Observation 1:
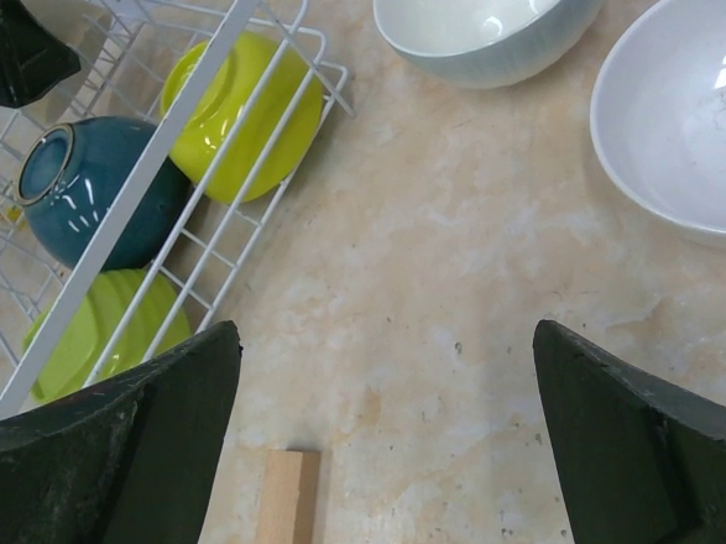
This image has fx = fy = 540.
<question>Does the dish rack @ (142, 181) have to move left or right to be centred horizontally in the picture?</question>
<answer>right</answer>
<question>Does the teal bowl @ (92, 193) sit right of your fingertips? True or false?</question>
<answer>false</answer>
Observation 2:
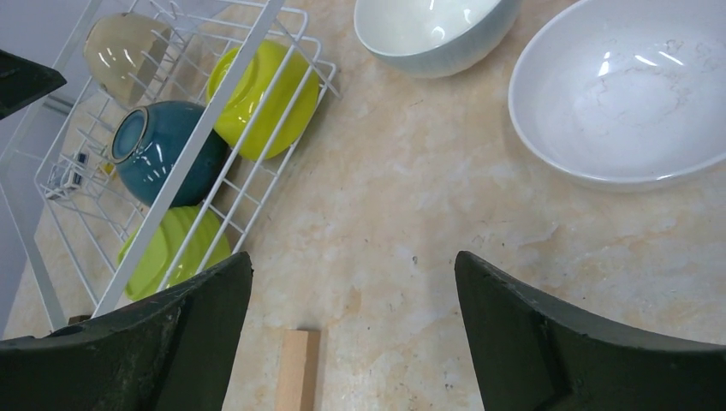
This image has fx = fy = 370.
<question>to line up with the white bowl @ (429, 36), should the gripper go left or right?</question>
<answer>right</answer>
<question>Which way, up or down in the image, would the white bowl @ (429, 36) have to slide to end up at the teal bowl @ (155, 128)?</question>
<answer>down</answer>
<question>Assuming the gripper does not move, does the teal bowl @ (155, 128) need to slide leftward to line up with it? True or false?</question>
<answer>false</answer>
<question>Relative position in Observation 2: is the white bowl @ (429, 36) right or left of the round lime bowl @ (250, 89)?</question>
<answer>right</answer>
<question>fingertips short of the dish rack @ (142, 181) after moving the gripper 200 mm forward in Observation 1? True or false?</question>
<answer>false</answer>
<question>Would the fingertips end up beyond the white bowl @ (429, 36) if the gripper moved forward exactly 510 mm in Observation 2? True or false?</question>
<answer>true</answer>
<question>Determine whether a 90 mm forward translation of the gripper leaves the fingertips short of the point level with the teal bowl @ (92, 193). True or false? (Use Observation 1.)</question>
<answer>true</answer>
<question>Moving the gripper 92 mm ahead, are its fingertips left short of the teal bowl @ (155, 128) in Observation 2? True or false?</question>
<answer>true</answer>
